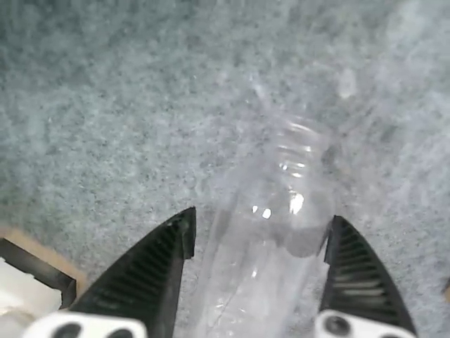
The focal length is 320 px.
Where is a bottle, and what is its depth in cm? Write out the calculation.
Location: (268, 232)
Endpoints: (214, 218), (319, 249)
Apparent span = sqrt((319 - 214)**2 + (249 - 218)**2) = 109 px
True span ~ 5.3 cm
Depth = focal length * true span / apparent span = 320 * 5.3 / 109 = 15.6 cm
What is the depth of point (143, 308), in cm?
8.4
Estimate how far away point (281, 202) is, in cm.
14.1
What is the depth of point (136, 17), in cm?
10.9
